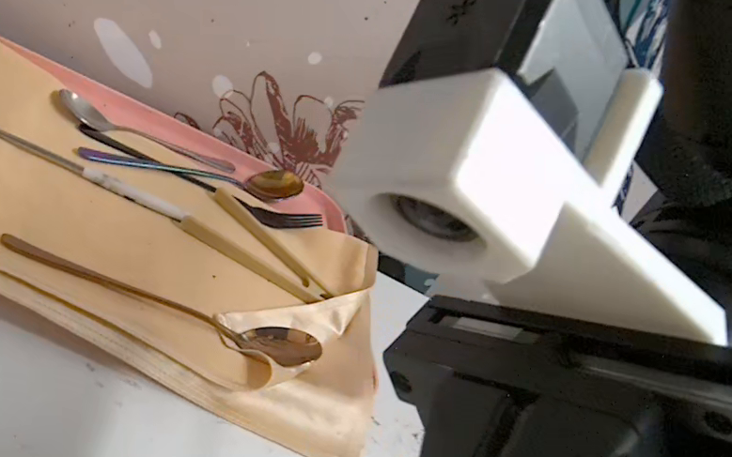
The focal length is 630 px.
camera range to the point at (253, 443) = 35.4 centimeters
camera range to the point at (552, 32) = 11.0 centimeters
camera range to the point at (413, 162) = 10.5 centimeters
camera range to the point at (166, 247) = 44.2 centimeters
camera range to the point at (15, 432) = 26.9 centimeters
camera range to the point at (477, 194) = 10.2 centimeters
